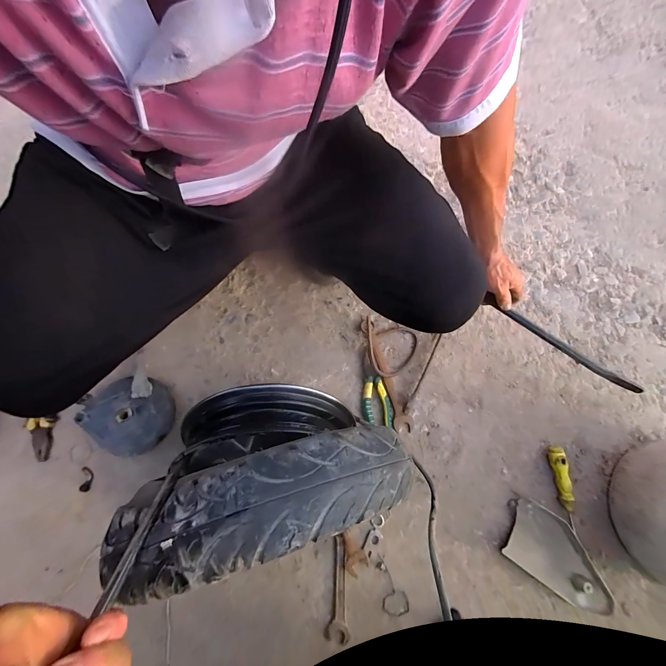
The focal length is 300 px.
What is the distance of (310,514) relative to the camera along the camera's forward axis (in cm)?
25.7

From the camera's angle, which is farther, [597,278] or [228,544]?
[597,278]

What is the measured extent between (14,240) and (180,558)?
1.424 feet

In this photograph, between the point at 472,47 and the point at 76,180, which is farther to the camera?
the point at 76,180

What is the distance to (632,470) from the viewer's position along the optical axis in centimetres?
57.1

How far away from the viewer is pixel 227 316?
67.5 cm

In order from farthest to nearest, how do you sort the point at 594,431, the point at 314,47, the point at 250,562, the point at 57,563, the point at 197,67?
the point at 594,431
the point at 57,563
the point at 250,562
the point at 314,47
the point at 197,67

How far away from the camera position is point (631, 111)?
0.859 meters

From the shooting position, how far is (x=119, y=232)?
0.392 m

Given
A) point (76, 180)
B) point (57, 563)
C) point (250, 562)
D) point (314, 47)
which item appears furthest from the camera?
point (57, 563)

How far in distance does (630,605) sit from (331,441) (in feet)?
2.378

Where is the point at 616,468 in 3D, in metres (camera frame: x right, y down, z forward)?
(0.568, 0.271, 0.599)

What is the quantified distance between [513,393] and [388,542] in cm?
39.9

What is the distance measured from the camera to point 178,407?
603 millimetres

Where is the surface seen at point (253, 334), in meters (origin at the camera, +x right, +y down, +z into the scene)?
(-0.176, 0.003, 0.665)

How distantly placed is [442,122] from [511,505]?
0.666 metres

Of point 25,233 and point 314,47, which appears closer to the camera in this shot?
point 314,47

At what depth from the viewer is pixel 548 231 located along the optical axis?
0.757 meters

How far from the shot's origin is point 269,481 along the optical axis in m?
0.265

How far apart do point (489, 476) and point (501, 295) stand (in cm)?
36.0

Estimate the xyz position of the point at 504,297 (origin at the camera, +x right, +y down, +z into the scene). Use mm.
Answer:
(318, -66, 556)

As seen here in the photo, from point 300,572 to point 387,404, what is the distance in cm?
34.9

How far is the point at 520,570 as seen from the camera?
56.4cm
